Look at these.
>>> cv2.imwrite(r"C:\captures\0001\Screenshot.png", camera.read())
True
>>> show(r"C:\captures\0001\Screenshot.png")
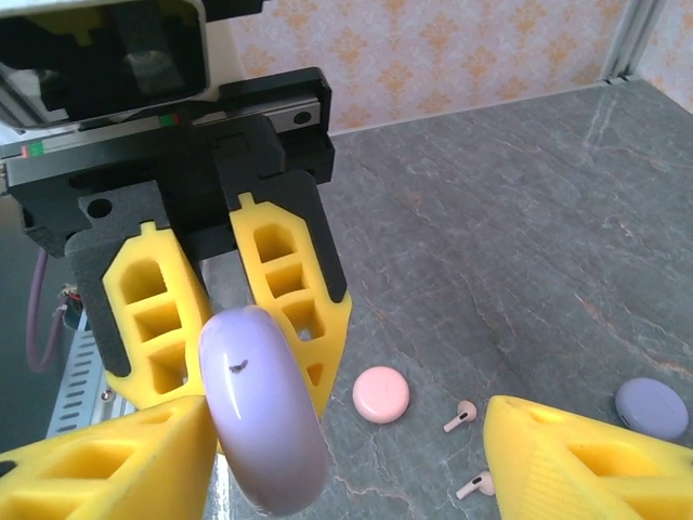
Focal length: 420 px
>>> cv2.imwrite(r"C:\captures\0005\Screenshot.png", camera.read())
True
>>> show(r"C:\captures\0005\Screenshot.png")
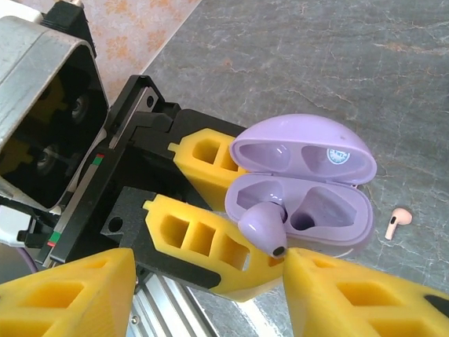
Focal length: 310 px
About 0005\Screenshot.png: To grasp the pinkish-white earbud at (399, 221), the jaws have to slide right.
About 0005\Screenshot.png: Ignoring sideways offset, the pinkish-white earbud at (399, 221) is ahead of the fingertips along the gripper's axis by 16cm.
